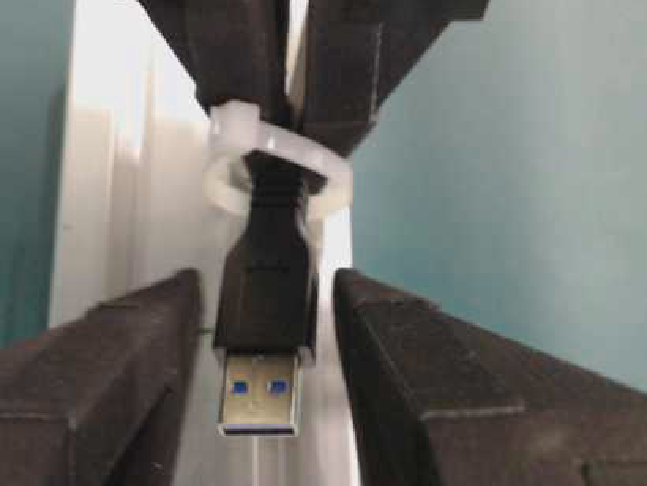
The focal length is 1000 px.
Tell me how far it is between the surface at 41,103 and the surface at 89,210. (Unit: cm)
~4.4 centimeters
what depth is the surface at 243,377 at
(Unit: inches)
I'd say 6.2 inches.
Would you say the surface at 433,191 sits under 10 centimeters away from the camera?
no
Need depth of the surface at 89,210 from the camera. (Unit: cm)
That's 20.0 centimeters.
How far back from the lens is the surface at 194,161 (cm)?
The depth is 20.9 centimeters.
